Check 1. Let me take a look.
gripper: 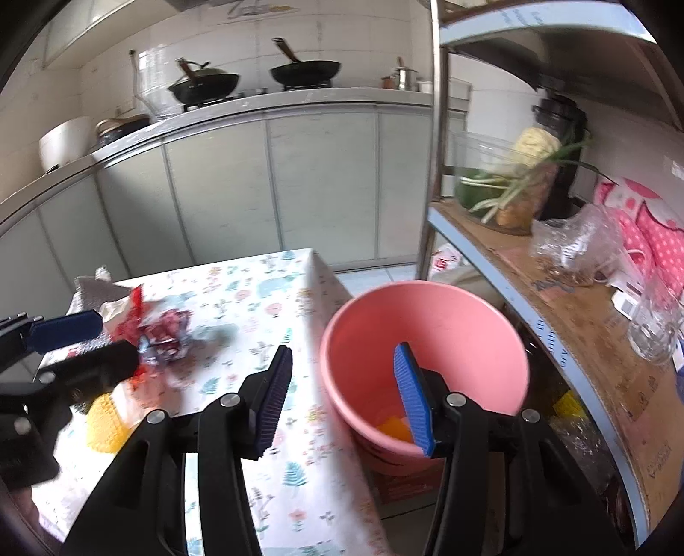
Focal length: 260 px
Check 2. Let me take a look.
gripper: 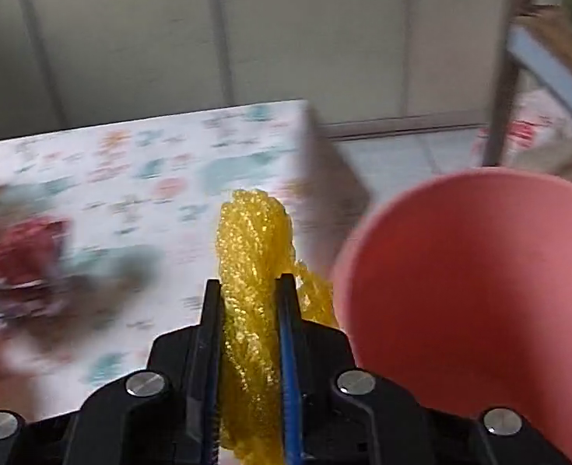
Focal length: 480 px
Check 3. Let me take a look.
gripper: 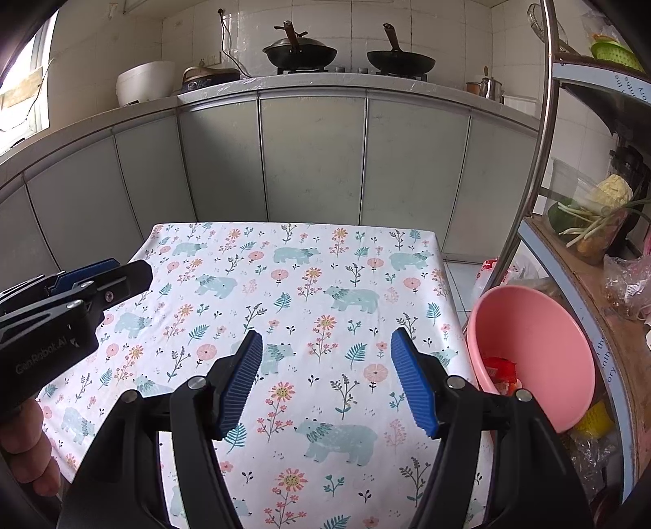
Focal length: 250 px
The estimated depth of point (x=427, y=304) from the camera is 11.3 inches.
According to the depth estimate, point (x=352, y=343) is 9.8 inches from the camera.
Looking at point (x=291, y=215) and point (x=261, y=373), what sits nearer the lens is point (x=261, y=373).
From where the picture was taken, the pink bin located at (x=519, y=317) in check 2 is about 14.1 inches away.
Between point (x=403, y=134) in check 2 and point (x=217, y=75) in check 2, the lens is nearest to point (x=217, y=75) in check 2.
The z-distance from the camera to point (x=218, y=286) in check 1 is 14.3 inches.
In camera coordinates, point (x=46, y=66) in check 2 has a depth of 36.0 inches.
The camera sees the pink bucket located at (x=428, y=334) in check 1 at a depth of 14.3 inches.
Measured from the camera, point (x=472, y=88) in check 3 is 35.1 inches away.
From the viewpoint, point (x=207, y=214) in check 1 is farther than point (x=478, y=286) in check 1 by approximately 14.6 inches.
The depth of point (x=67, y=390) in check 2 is 9.0 inches.
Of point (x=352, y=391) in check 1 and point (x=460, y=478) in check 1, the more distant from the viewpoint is point (x=352, y=391) in check 1.
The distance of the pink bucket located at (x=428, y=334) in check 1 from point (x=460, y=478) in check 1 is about 13.2 inches.
